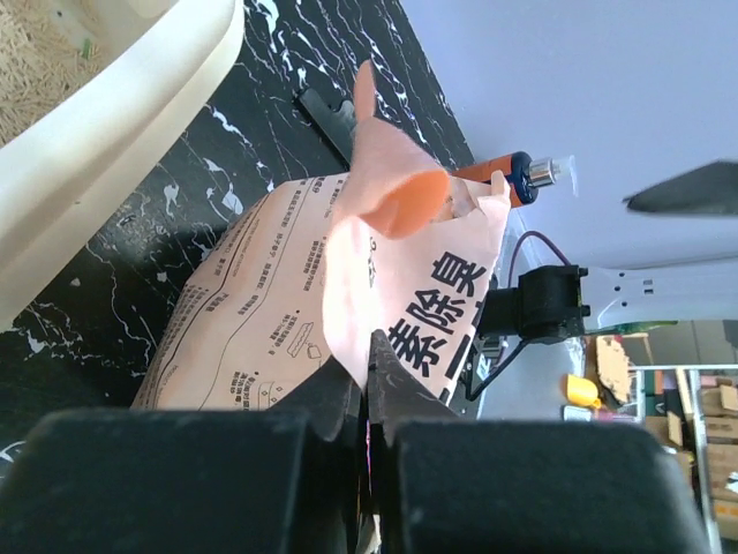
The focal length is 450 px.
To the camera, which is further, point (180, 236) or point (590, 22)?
point (590, 22)

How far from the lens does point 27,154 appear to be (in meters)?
0.107

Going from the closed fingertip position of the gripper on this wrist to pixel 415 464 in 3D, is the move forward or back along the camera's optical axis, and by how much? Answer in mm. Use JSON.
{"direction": "back", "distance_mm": 117}

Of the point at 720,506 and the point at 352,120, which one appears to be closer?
the point at 352,120

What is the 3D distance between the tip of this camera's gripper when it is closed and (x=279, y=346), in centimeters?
5.5

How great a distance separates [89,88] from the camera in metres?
0.127

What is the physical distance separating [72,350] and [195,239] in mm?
101

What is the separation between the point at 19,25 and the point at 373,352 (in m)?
0.260

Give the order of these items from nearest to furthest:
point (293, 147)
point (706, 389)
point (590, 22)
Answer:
point (293, 147) < point (590, 22) < point (706, 389)

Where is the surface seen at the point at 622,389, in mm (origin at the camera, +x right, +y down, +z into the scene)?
(1623, 699, 2878)

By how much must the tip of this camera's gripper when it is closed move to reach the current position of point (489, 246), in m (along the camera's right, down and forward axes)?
(0.056, -0.035, 0.056)

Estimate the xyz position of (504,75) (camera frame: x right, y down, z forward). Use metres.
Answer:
(0.204, -0.314, 0.682)

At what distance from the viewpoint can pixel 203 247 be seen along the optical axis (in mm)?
306

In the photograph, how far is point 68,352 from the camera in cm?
23.4

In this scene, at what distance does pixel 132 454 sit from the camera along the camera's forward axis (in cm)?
3.2

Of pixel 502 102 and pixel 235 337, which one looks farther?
pixel 502 102

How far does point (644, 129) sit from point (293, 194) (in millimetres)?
640

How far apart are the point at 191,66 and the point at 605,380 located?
2998 millimetres

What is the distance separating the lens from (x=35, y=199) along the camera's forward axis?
0.109 m

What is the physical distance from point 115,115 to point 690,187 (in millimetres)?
194

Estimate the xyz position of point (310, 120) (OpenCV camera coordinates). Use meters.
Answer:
(-0.055, -0.148, 0.414)

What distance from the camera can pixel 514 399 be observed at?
2.317ft

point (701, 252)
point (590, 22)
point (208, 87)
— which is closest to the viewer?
point (208, 87)

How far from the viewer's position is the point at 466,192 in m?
0.227

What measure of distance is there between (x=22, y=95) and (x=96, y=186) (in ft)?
0.340

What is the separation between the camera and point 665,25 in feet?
1.849

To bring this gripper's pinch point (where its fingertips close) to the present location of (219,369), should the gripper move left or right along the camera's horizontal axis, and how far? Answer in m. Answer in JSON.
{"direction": "left", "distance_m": 0.064}
